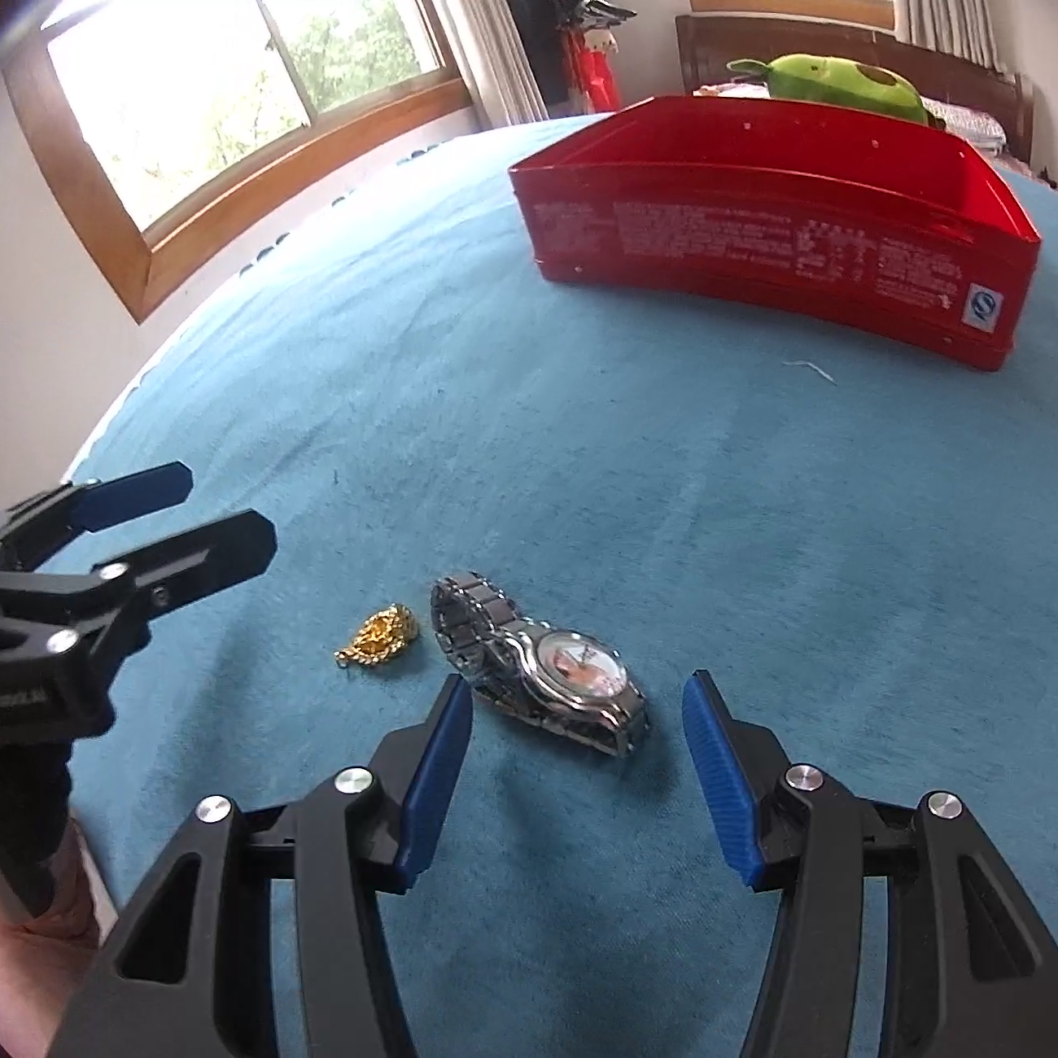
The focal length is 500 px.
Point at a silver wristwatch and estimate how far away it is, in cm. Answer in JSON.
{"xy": [561, 681], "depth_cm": 11.8}
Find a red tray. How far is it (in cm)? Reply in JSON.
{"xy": [854, 218], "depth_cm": 13.7}
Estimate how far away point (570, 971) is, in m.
0.093
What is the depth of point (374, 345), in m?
0.247
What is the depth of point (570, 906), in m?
0.102
